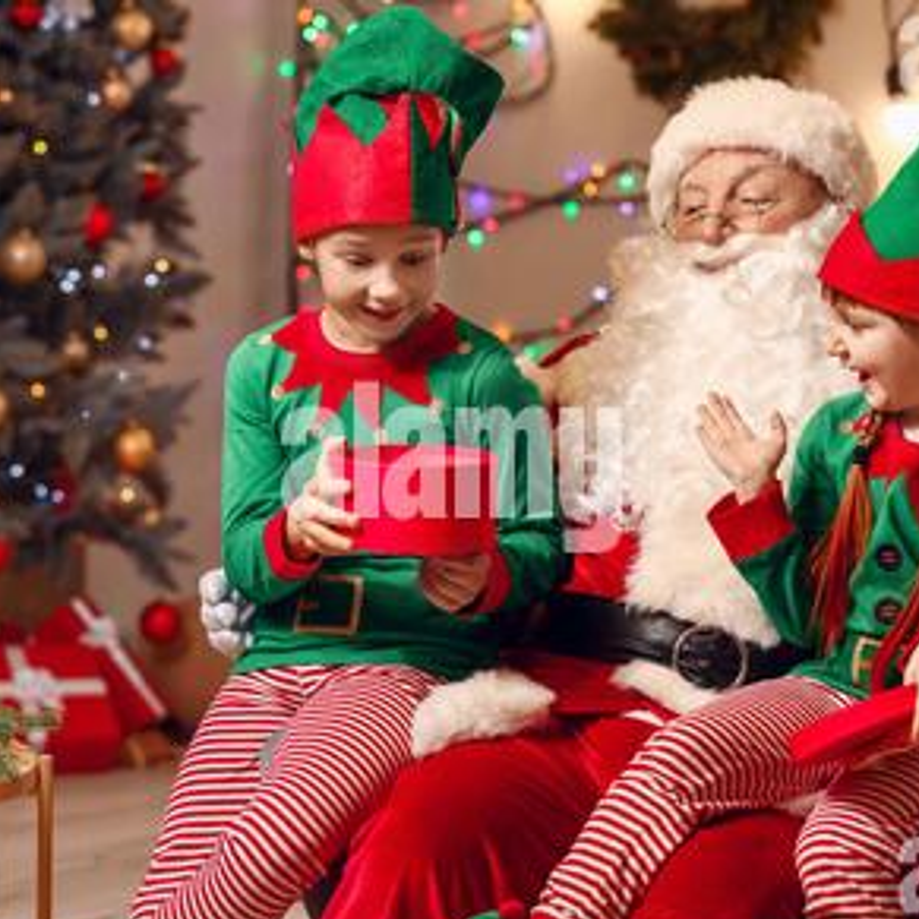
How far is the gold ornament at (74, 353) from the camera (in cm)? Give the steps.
Edge pixels: (76, 330), (76, 371)
Actual size ≈ 8.6 cm
Apparent size = 371 - 330 = 41 px
Focal length ≈ 2280 px
Distance from the camera = focal length * actual size / apparent size = 2280 * 8.6 / 41 = 478.2 cm
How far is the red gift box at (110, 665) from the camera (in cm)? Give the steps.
Edge pixels: (48, 615), (165, 721)
Actual size ≈ 34.6 cm
Apparent size = sqrt((165 - 48)^2 + (721 - 615)^2) = 158 px
Distance from the camera = focal length * actual size / apparent size = 2280 * 34.6 / 158 = 499.3 cm
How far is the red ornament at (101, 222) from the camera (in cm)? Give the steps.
Edge pixels: (96, 201), (96, 247)
Actual size ≈ 9.6 cm
Apparent size = 247 - 201 = 46 px
Distance from the camera = focal length * actual size / apparent size = 2280 * 9.6 / 46 = 475.8 cm
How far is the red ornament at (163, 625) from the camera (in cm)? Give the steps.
Edge pixels: (160, 598), (160, 645)
Actual size ≈ 10.4 cm
Apparent size = 645 - 598 = 47 px
Distance from the camera = focal length * actual size / apparent size = 2280 * 10.4 / 47 = 504.5 cm
